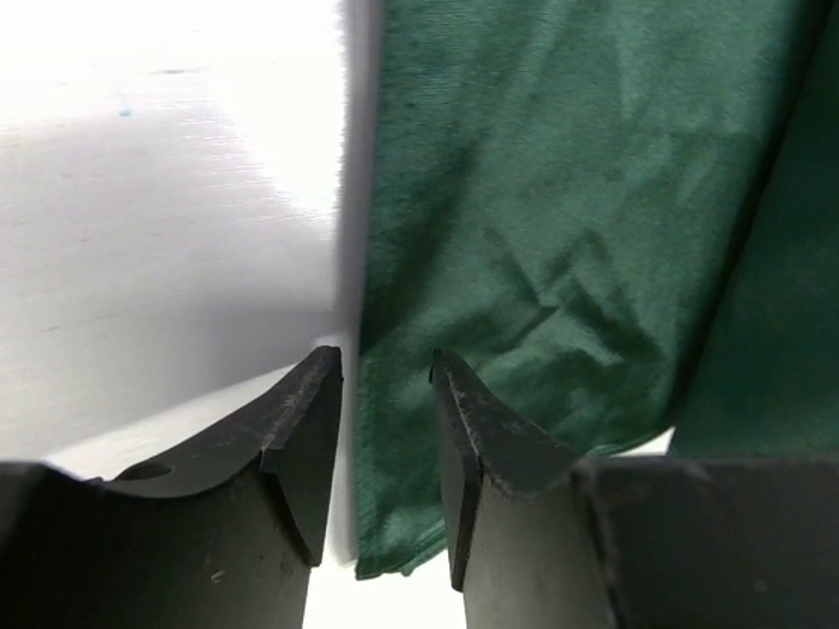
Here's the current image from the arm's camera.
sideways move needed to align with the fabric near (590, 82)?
5.4 centimetres to the right

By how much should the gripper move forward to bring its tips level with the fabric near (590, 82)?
5.9 centimetres

